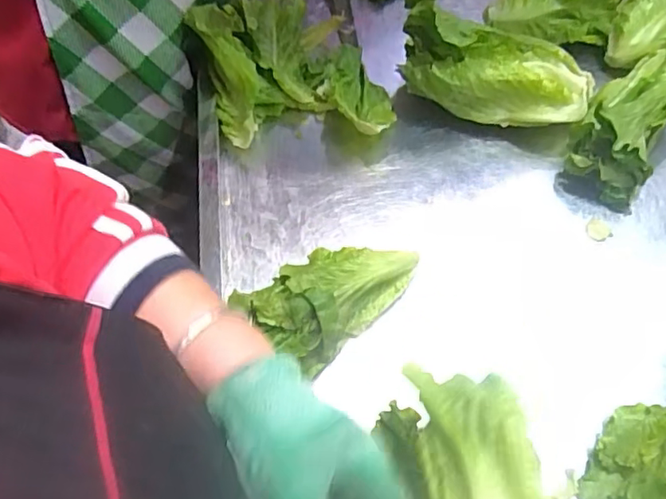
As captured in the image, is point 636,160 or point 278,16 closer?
point 636,160

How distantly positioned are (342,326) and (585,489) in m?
0.233

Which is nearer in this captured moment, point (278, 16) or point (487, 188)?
point (487, 188)

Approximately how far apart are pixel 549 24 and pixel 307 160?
12.05 inches

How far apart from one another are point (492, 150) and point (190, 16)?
31.7cm

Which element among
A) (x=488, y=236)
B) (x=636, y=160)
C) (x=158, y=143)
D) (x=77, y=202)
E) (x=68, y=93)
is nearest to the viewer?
(x=77, y=202)

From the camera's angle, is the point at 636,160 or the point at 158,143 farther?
the point at 158,143

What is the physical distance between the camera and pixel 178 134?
69.0cm

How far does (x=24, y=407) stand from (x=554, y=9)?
1.985ft

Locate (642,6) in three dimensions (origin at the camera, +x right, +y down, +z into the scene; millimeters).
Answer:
(331, -260, 579)

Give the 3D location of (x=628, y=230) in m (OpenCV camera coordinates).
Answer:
(0.294, -0.019, 0.532)

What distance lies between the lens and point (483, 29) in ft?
1.793

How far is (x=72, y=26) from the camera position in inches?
22.23

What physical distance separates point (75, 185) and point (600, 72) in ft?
1.867

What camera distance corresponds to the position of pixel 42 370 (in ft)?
0.762

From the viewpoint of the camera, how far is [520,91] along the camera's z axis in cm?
54.2

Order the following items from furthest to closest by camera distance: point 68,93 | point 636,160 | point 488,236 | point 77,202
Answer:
point 68,93, point 488,236, point 636,160, point 77,202

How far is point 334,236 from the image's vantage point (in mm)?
547

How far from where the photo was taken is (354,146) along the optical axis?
1.963 feet

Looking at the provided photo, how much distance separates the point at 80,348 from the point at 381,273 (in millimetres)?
277

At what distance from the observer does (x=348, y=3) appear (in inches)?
27.40

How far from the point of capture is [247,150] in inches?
23.81

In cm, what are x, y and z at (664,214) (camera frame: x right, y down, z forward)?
(32.9, -3.5, 52.7)
